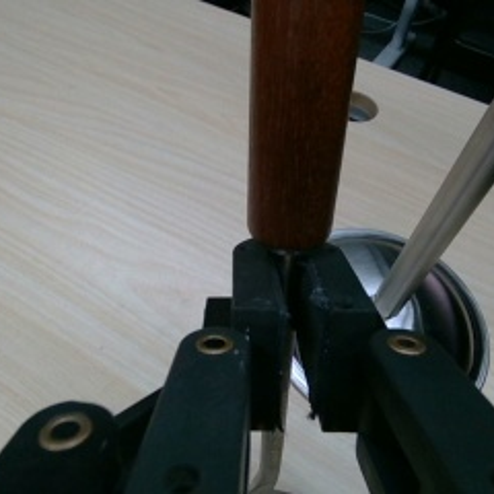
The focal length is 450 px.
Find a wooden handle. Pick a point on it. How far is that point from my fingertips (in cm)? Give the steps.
Where the fingertips would meet: at (279, 281), depth ≈ 11.2 cm
Wooden handle: at (303, 29), depth ≈ 7.1 cm
Ahead = object depth - fingertip depth = 7.1 - 11.2 = -4.1 cm
Right of the fingertips ≈ 0.1 cm
Down from the fingertips ≈ -4.3 cm
Total distance = √(ahead² + right² + down²) = √((-4.1)² + 0.1² + (-4.3)²) = 5.9 cm
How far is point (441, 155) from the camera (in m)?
0.40
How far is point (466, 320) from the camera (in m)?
0.29
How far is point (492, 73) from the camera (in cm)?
96.5
